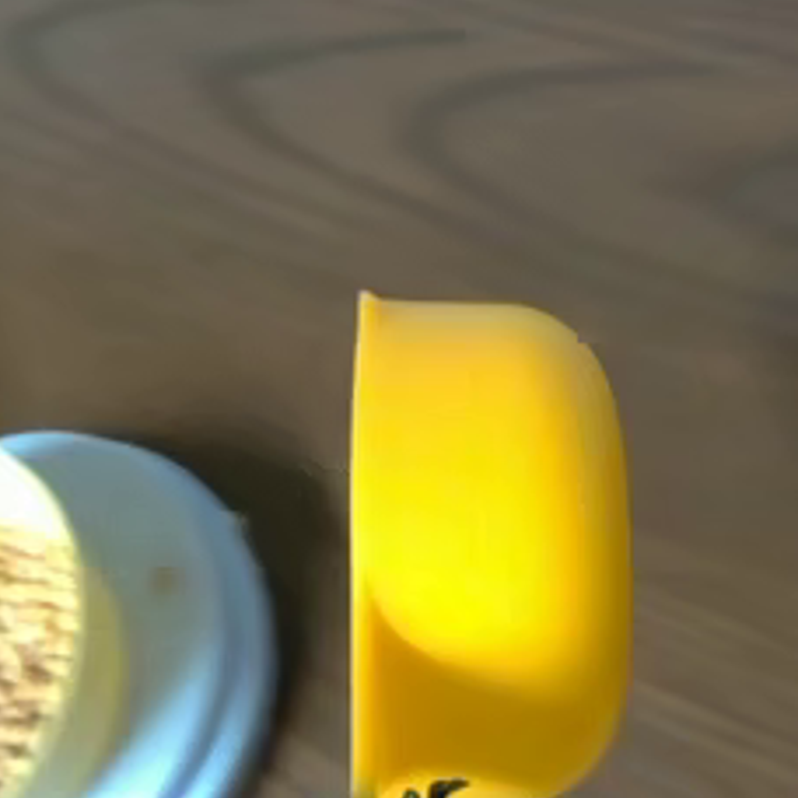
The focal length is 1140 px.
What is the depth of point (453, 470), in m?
0.115
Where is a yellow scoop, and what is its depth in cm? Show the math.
Position in the image: (488, 453)
Endpoints: (351, 595), (628, 595)
Size in the image = 628 - 351 = 277 px
Real size: about 3.0 cm
Depth = focal length * real size / size in the image = 1140 * 3.0 / 277 = 12.3 cm
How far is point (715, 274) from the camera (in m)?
0.347
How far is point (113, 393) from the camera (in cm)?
40.4
